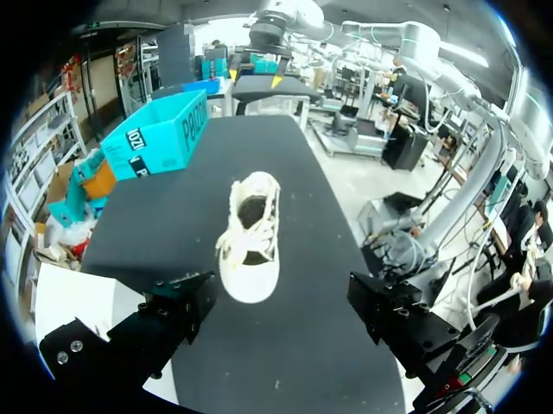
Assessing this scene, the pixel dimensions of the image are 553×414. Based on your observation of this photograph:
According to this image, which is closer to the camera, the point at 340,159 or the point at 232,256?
the point at 232,256

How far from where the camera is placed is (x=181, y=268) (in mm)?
289

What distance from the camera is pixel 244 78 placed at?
1669 millimetres

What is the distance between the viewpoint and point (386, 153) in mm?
1977

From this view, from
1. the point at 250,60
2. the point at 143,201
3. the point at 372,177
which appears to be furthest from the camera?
the point at 250,60

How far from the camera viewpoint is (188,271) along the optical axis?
0.289 metres

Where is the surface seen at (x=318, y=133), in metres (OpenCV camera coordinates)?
(0.476, -1.009, 2.147)

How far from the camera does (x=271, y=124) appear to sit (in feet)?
2.327

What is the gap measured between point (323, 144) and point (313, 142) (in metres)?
0.185

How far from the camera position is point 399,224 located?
98.9cm

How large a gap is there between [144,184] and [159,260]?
0.896ft

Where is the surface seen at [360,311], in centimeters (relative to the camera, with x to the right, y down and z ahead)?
(4.4, 5.5, 8.4)

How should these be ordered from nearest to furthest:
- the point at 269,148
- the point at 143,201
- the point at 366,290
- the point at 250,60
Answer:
the point at 366,290, the point at 143,201, the point at 269,148, the point at 250,60

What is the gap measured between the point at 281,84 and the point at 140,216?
5.628 feet

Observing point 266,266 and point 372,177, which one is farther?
point 372,177

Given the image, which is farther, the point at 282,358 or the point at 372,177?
the point at 372,177

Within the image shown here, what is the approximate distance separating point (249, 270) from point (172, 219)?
0.233 metres

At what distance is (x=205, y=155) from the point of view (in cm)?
52.1

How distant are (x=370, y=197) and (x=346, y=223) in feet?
4.467

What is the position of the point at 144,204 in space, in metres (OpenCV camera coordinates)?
(-0.349, -0.019, 0.374)

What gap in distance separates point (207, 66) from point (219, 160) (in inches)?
75.64

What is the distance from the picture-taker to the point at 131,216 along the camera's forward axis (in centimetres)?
34.6

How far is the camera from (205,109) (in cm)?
63.7
